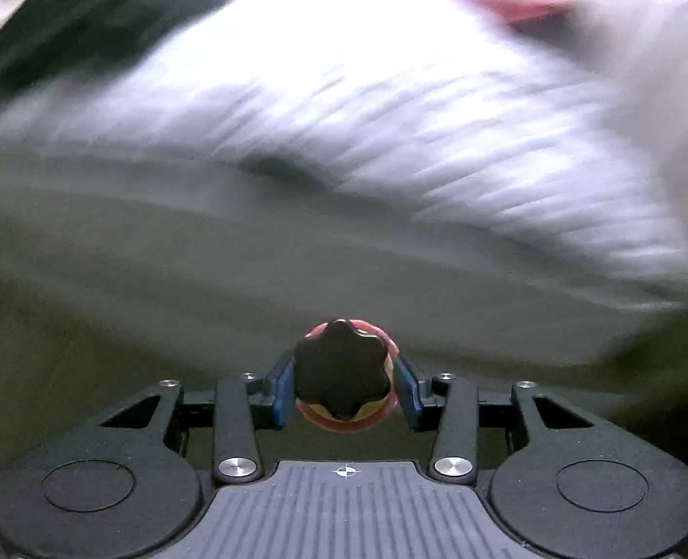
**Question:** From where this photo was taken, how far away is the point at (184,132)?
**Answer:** 31.5 cm

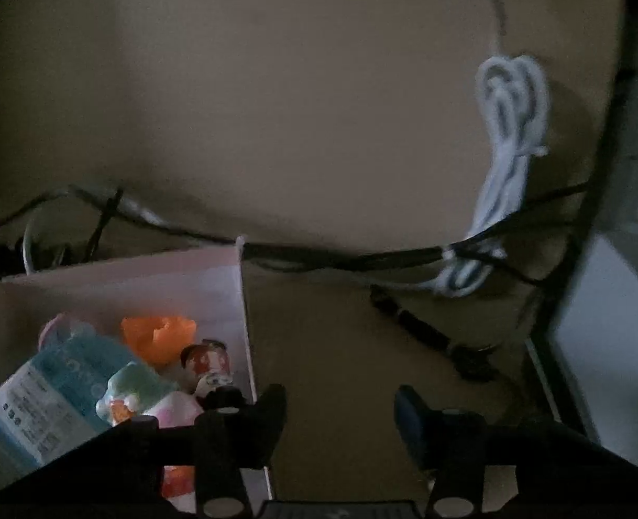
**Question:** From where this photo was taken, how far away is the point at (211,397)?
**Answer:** 20.1 cm

